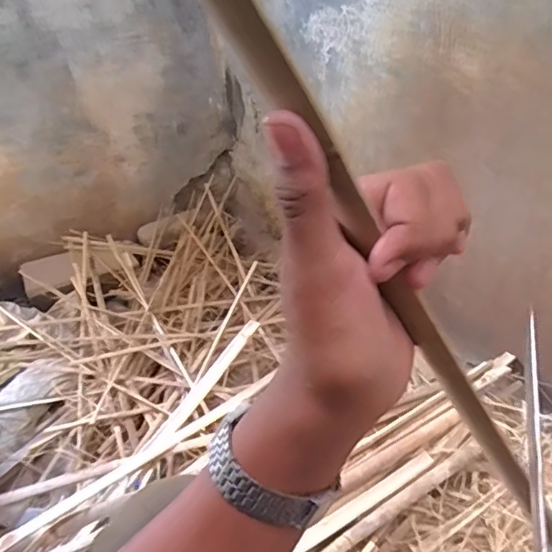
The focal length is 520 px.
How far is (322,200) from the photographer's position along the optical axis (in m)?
0.191

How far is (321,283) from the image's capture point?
199 mm

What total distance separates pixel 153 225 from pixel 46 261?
0.299 metres

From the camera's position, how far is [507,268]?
923mm

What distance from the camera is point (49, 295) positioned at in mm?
1336

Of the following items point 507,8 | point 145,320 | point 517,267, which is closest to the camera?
point 507,8

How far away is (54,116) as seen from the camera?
1.308 meters

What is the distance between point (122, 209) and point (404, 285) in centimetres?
142.9

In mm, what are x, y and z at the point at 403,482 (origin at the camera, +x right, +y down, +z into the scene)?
(195, 312, 832)

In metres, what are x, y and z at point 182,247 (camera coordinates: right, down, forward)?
(-0.248, -0.081, 1.394)

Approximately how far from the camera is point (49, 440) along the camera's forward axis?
0.962 m

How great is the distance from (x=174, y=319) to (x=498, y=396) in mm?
683

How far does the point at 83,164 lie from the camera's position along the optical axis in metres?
1.417

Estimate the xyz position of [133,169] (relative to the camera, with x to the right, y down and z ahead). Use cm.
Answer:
(-41.4, -31.5, 150.6)

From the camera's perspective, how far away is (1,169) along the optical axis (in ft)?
4.245

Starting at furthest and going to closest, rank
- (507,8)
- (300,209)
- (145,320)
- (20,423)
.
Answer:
(145,320), (20,423), (507,8), (300,209)

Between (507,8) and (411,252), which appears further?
(507,8)

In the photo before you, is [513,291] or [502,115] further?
[513,291]

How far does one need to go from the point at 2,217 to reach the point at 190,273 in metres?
0.506

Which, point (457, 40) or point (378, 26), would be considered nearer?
point (457, 40)

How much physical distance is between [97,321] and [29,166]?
50.0cm

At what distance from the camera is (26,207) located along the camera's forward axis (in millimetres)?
1383

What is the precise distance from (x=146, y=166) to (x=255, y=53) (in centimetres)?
142.5
